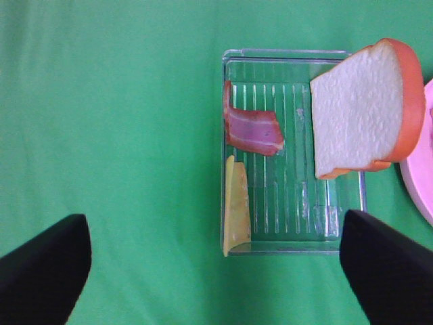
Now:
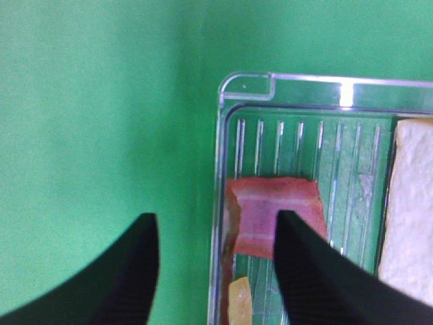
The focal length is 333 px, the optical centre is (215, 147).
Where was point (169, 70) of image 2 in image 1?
[200, 64]
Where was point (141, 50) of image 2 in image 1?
[188, 56]
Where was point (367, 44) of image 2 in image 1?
[291, 51]
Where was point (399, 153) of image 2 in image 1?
[312, 95]
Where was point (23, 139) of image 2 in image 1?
[136, 94]
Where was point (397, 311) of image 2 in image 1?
on the gripper
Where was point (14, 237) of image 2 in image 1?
[128, 140]
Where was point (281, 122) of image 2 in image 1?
[254, 86]
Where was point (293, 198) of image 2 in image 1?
[263, 121]
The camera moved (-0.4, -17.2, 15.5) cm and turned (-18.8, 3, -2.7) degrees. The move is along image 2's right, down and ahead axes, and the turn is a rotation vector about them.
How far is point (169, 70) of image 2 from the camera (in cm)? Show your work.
Same point in image 1: (200, 64)
Lens distortion: small
With the camera's turn undone = (200, 64) rotated by (18.8, -3, 2.7) degrees = (186, -69)
Disparity in y = -69 - 70 = -139 px
Pixels from centre = -69 - 147 = -216 px
Depth = (focal length × move down - pixels from centre × move ahead) / disparity = (333 × (-17.2) - (-216) × 15.5) / (-139) = (-5727.6 - (-3348)) / (-139) = -2379.6 / (-139) = 17.1 cm
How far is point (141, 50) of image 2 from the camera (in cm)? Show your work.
Same point in image 1: (188, 56)
Lens distortion: small
With the camera's turn undone = (188, 56) rotated by (18.8, -3, 2.7) degrees = (172, -81)
Disparity in y = -81 - 50 = -131 px
Pixels from centre = -81 - 147 = -228 px
Depth = (focal length × move down - pixels from centre × move ahead) / disparity = (333 × (-17.2) - (-228) × 15.5) / (-131) = (-5727.6 - (-3534)) / (-131) = -2193.6 / (-131) = 16.7 cm
